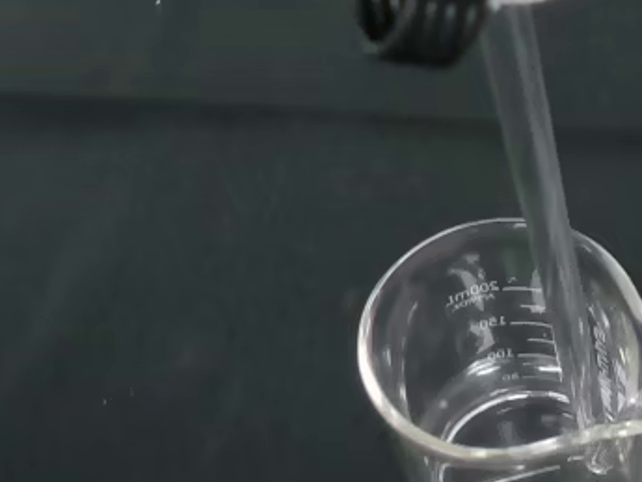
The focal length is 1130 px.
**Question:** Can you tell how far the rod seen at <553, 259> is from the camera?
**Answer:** 28.5 cm.

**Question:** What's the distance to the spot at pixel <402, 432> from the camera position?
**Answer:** 25.6 cm.

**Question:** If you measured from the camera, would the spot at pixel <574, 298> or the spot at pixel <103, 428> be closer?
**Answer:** The spot at pixel <574, 298>.

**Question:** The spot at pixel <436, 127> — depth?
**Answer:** 44.2 cm.

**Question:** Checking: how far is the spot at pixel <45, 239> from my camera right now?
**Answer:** 45.3 cm.

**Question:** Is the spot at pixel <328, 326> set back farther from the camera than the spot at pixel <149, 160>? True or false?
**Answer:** False.

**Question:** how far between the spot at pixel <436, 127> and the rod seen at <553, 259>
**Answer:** 16.5 cm.

